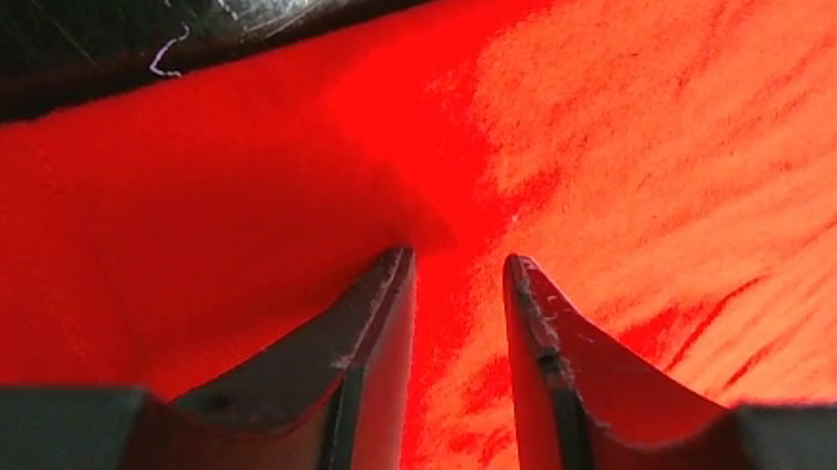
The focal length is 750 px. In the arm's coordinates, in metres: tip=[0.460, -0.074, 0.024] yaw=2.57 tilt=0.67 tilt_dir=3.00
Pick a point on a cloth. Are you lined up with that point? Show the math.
Cloth: at (771, 125)
Spot straight below the gripper: (435, 248)
Offset right in the image ≈ 0.115 m
Offset up in the image ≈ -0.008 m (as if seen from straight overhead; perspective puts the point's pixel above the landing spot)
Image right, in the arm's axes = (cos(yaw), sin(yaw)) = (cos(2.57), sin(2.57)) = (-0.841, 0.541)
Image up, in the arm's axes = (-sin(yaw), cos(yaw)) = (-0.541, -0.841)
Move = offset right × image right + offset up × image up = 0.115 × (-0.841, 0.541) + (-0.008) × (-0.541, -0.841) = (-0.092, 0.069) m
Goal = tip + move = (0.460, -0.074) + (-0.092, 0.069) = (0.368, -0.005) m
Length of the move = √((-0.092)² + 0.069²) = 0.115 m
Lined up (within 0.02 m)? 0.115 ≥ 0.02, so no
